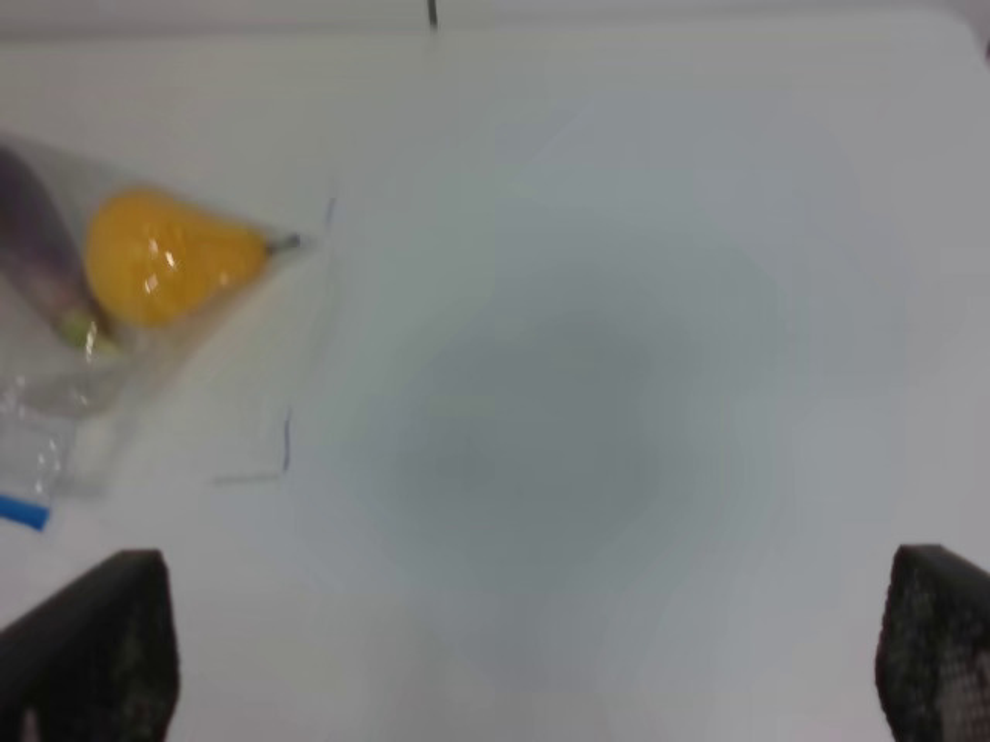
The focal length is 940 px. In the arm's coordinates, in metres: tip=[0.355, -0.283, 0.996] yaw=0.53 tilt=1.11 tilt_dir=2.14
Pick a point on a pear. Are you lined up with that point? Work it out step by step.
Pear: at (163, 255)
Where the gripper would land if lowered straight down: below the image
Error right in the image ≈ -0.178 m
Error up in the image ≈ 0.307 m
Image right, in the arm's axes = (cos(yaw), sin(yaw)) = (cos(0.53), sin(0.53)) = (0.863, 0.506)
Image up, in the arm's axes = (-sin(yaw), cos(yaw)) = (-0.506, 0.863)
Move = error right * image right + error up * image up = -0.178 * (0.863, 0.506) + 0.307 * (-0.506, 0.863) = (-0.309, 0.175) m
New position = tip + move = (0.355, -0.283) + (-0.309, 0.175) = (0.046, -0.108) m
Distance to move = sqrt((-0.309)^2 + 0.175^2) = 0.355 m
Lined up (within 0.02 m)? 0.355 >= 0.02, so no
